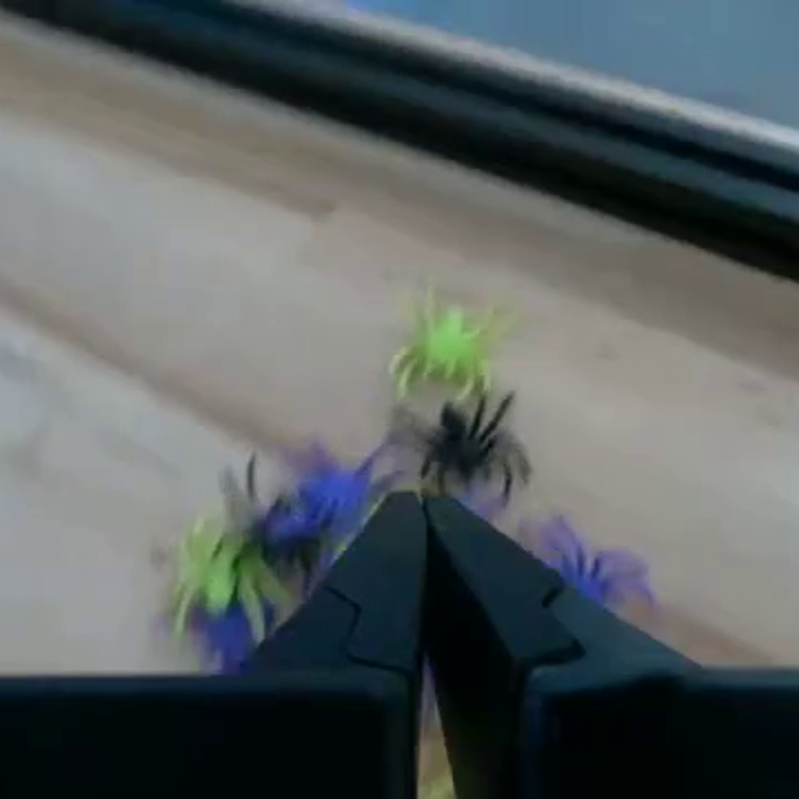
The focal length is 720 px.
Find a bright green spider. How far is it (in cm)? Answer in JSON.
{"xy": [225, 573], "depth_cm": 16.3}
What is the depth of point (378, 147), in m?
0.21
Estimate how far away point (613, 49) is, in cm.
21.6
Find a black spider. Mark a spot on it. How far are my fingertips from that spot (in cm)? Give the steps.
Where the fingertips would meet: pixel (429, 522), depth ~ 10.9 cm
Black spider: pixel (471, 451), depth ~ 16.7 cm
Forward = object depth - fingertip depth = 16.7 - 10.9 = 5.8 cm
Right of the fingertips ~ 1.5 cm
Down from the fingertips ~ -0.6 cm
Total distance = sqrt(forward**2 + right**2 + down**2) = sqrt(5.8**2 + 1.5**2 + (-0.6)**2) = 6.0 cm
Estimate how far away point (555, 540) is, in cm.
15.5
